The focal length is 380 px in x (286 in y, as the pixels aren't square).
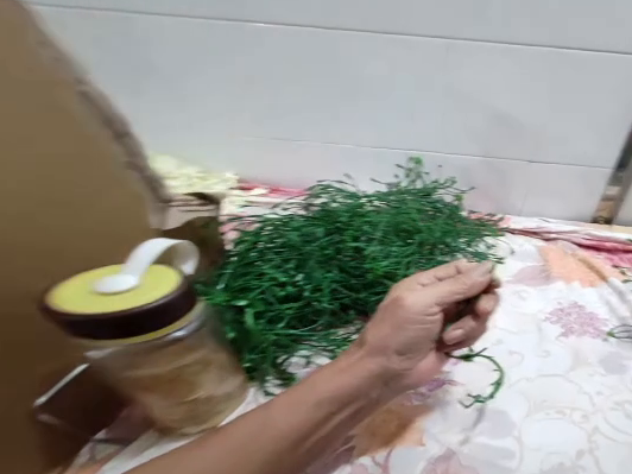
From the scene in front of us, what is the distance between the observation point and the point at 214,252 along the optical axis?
0.48 meters

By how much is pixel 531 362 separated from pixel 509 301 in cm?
11.3

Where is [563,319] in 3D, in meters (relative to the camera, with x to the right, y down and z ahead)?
(0.269, 0.123, 0.371)

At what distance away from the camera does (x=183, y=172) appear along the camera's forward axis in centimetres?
83.0

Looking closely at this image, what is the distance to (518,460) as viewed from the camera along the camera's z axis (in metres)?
0.25

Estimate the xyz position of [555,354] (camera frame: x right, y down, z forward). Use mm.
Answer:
(230, 158, 326)

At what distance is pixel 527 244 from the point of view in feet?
1.71

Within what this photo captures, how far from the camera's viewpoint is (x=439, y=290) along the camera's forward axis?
0.24 meters

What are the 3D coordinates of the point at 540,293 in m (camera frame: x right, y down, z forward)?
(0.264, 0.090, 0.416)

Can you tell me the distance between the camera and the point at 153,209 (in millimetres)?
426

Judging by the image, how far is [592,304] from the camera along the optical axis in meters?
0.38

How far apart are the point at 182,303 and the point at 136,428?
207 millimetres

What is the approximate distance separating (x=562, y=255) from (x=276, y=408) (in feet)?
1.46

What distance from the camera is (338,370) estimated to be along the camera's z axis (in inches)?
9.84

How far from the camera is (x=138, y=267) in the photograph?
295mm

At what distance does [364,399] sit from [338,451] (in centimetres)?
11.2

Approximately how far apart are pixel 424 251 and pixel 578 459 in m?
0.31

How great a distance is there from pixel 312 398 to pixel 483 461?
0.16 metres
